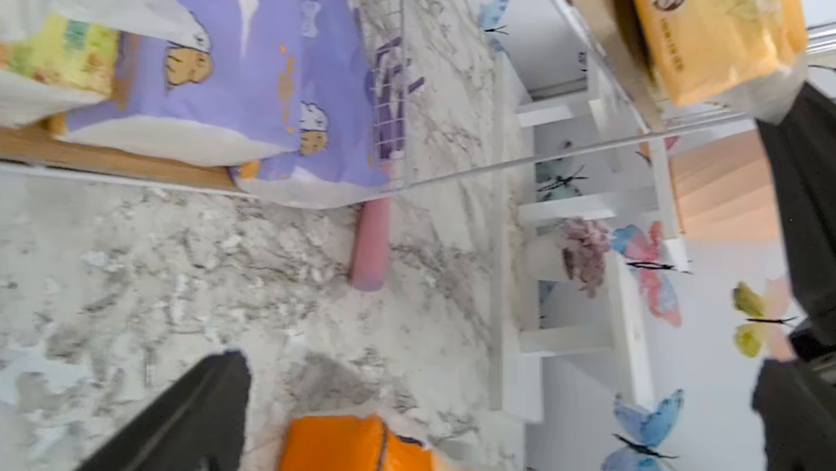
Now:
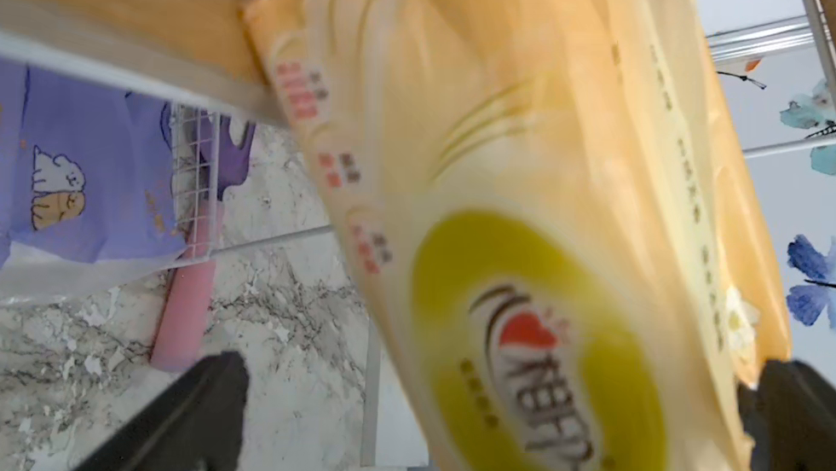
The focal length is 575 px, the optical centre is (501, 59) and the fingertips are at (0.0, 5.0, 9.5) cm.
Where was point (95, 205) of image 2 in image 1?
[337, 141]
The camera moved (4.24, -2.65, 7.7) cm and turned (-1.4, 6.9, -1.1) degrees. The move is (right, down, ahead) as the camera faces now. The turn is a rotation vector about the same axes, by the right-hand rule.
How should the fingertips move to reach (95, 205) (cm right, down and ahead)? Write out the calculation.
Match in image 1: (337, 141)
Lens distortion: small
Corrected for the turn = (337, 141) rotated by (1.4, -6.9, 1.1) degrees = (258, 126)
Shift in x = 258 - 95 = 163 px
Pixels from centre = 258 - 501 = -243 px
Depth = (focal length * move right - pixels from centre * move ahead) / shift = (575 * 4.24 - (-243) * 7.7) / 163 = (2438 - (-1871.1)) / 163 = 4309.1 / 163 = 26.4 cm
Right of the camera ≈ -18.7 cm
Down from the camera ≈ 6.2 cm
From the fingertips = (right, down, depth) - fingertips = (-18.7, 6.2, 26.4) - (0.0, 5.0, 9.5) = (-18.7, 1.2, 16.9) cm
Is that point where the fingertips would close? no
